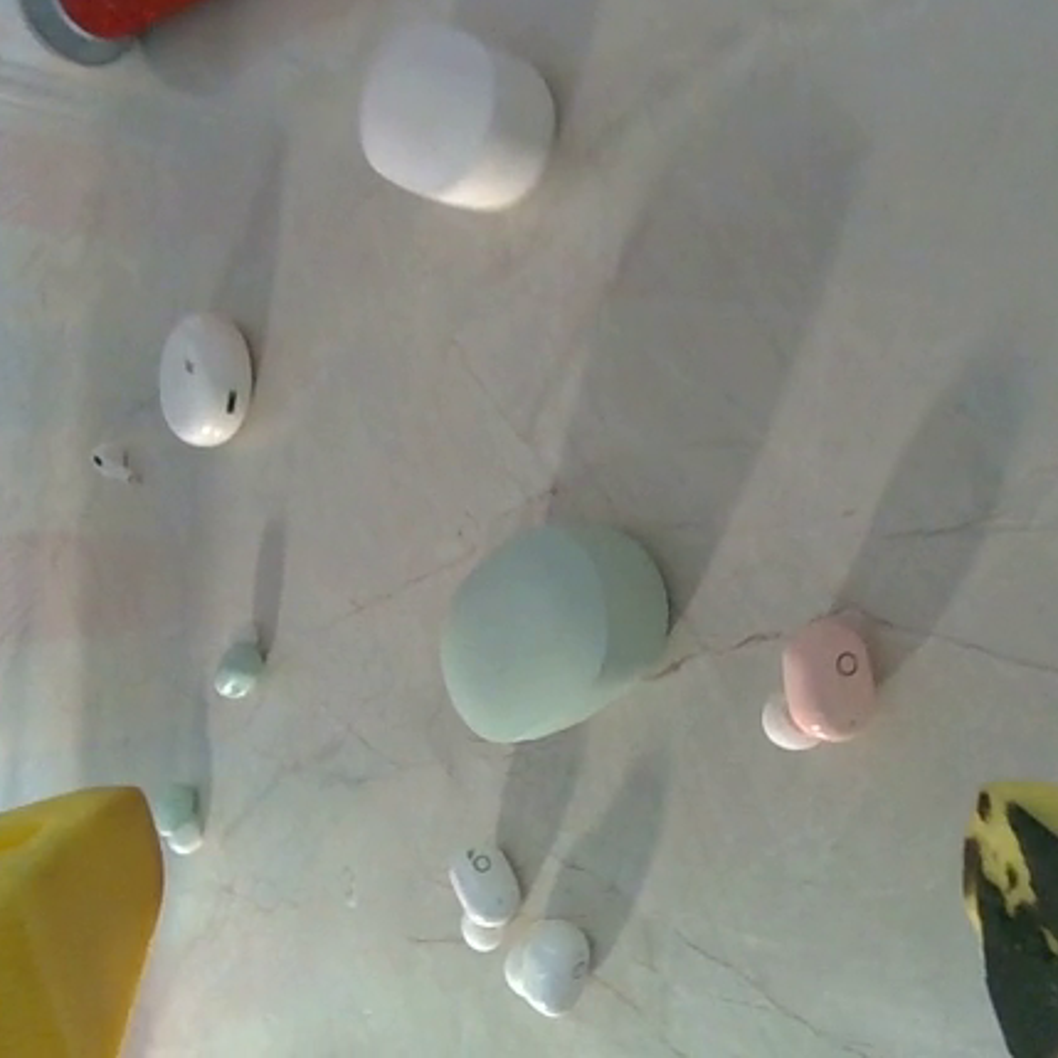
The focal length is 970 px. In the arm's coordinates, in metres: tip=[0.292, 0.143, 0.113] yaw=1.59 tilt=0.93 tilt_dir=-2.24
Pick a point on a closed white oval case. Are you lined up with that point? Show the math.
Closed white oval case: pixel (455, 114)
Spot straight below the gripper: (993, 705)
Offset right in the picture ≈ -0.109 m
Offset up in the picture ≈ 0.131 m
Picture right, in the arm's axes = (cos(yaw), sin(yaw)) = (cos(1.59), sin(1.59)) = (-0.019, 1.000)
Picture up, in the arm's axes = (-sin(yaw), cos(yaw)) = (-1.000, -0.019)
Move = offset right · picture right + offset up · picture up = -0.109 · (-0.019, 1.000) + 0.131 · (-1.000, -0.019) = (-0.129, -0.111) m
Target = tip + move = (0.292, 0.143) + (-0.129, -0.111) = (0.163, 0.032) m
Distance to move = √((-0.129)² + (-0.111)²) = 0.170 m
Lined up (within 0.02 m)? 0.170 ≥ 0.02, so no
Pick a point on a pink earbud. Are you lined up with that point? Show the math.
Pink earbud: pixel (827, 679)
Spot straight below the gripper: (993, 705)
Offset right in the picture ≈ -0.025 m
Offset up in the picture ≈ 0.003 m
Picture right, in the arm's axes = (cos(yaw), sin(yaw)) = (cos(1.59), sin(1.59)) = (-0.019, 1.000)
Picture up, in the arm's axes = (-sin(yaw), cos(yaw)) = (-1.000, -0.019)
Move = offset right · picture right + offset up · picture up = -0.025 · (-0.019, 1.000) + 0.003 · (-1.000, -0.019) = (-0.003, -0.025) m
Target = tip + move = (0.292, 0.143) + (-0.003, -0.025) = (0.289, 0.118) m
Distance to move = √((-0.003)² + (-0.025)²) = 0.025 m
Lined up (within 0.02 m)? 0.025 ≥ 0.02, so no
